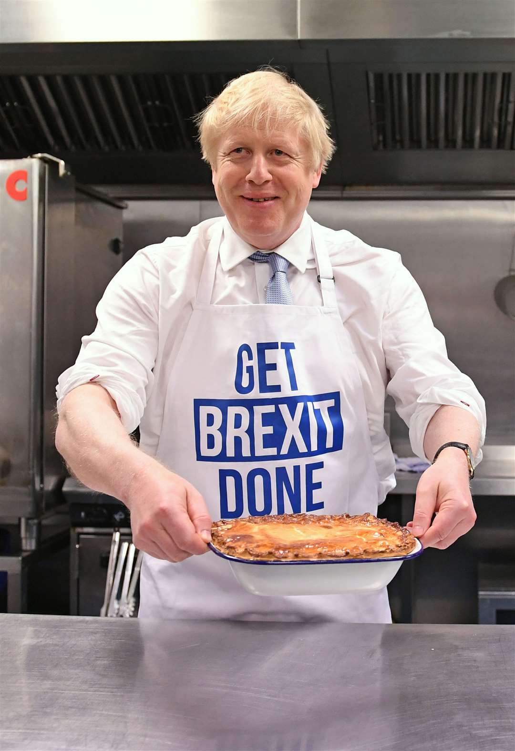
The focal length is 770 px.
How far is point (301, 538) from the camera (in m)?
1.114
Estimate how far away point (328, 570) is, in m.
1.074
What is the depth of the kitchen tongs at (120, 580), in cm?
264.8
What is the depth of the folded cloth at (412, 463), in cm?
281.4
